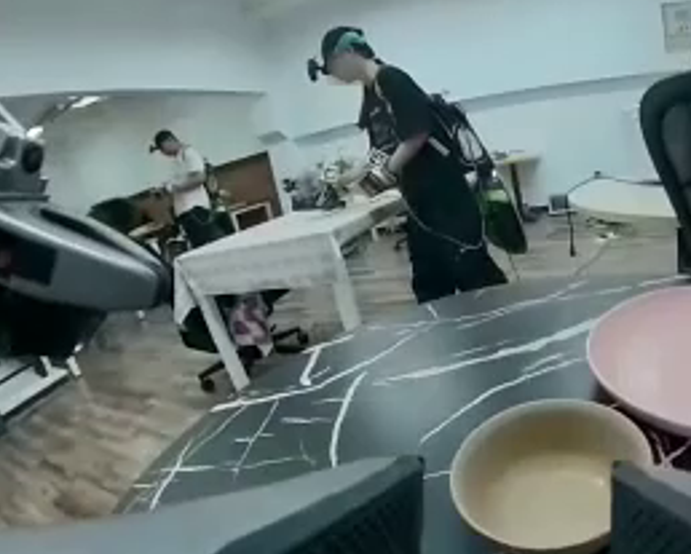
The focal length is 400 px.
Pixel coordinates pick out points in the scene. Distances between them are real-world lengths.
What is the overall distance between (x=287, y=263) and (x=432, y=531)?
1353mm

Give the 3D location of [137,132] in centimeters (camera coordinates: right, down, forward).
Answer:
(-239.7, -155.4, 457.3)

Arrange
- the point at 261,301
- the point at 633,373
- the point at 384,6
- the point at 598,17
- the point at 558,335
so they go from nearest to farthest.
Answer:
the point at 633,373 → the point at 558,335 → the point at 261,301 → the point at 598,17 → the point at 384,6

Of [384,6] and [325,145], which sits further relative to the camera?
[325,145]

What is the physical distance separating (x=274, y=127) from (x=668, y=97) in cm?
567.7

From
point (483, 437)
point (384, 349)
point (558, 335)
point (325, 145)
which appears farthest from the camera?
point (325, 145)

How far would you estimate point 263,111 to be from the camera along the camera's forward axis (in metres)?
5.58

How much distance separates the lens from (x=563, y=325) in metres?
0.43

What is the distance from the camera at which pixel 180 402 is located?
7.651 ft

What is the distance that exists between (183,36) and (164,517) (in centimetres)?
527.1

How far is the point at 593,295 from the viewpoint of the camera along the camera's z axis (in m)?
0.47

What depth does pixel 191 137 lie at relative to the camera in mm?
5149

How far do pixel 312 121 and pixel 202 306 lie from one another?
4.00 meters

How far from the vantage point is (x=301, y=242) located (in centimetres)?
148.2

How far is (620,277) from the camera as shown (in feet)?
1.62

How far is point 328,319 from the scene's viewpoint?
2897 mm

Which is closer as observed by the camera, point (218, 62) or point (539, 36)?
point (539, 36)

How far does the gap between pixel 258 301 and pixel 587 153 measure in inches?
148.38

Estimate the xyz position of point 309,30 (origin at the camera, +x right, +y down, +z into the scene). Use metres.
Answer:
(-0.616, -3.009, 4.793)

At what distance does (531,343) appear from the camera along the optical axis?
0.41 meters

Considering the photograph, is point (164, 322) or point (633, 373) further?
point (164, 322)

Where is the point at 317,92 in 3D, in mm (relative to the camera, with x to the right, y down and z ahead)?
(-451, -2308, 5074)

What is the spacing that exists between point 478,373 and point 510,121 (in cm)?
441.9
